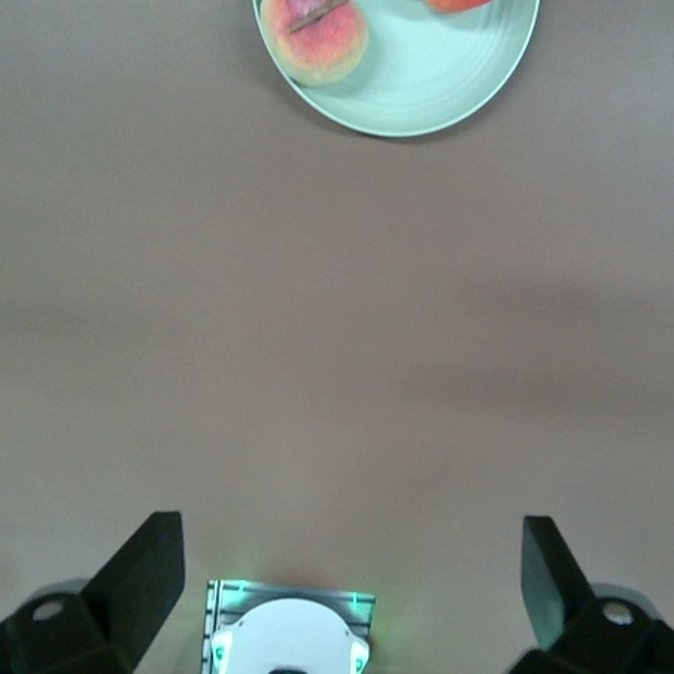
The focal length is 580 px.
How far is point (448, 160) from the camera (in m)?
0.513
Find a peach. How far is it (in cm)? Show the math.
Position in the image: (313, 26)
Endpoints: (273, 53), (351, 0)
Span in pixels = √((351 − 273)² + (53 − 0)²) = 94 px
True span ≈ 6.8 cm
Depth = focal length × true span ÷ span in pixels = 580 × 6.8 ÷ 94 = 42.0 cm
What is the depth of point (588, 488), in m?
0.639
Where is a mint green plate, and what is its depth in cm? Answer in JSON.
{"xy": [433, 66], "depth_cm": 48.2}
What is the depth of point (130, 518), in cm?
62.6
